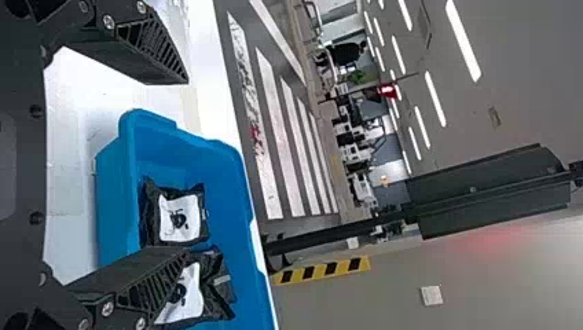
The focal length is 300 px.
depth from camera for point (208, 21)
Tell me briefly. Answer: Point (208, 21) lies at roughly 719 millimetres from the camera.
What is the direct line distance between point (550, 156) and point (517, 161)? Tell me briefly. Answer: The actual distance between point (550, 156) and point (517, 161) is close to 141 millimetres.
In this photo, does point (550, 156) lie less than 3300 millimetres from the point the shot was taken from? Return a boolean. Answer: true
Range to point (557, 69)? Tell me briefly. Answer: The estimated depth of point (557, 69) from the camera is 2580 millimetres.
